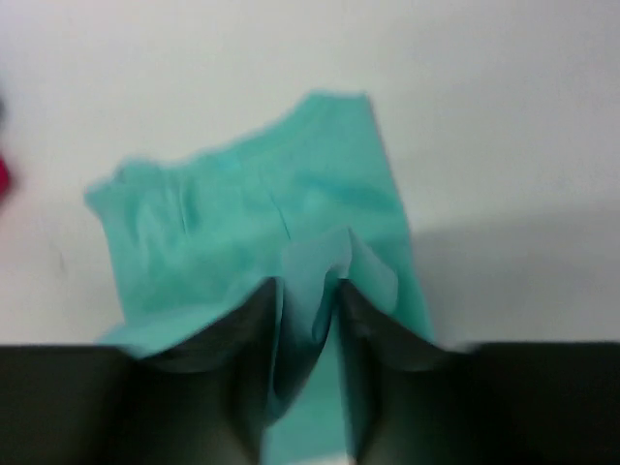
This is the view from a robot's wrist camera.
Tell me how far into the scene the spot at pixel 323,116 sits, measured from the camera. 10.6 inches.
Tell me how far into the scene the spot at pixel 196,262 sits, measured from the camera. 11.0 inches.
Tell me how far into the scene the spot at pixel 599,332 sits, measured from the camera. 8.9 inches.
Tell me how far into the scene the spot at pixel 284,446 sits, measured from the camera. 10.3 inches.
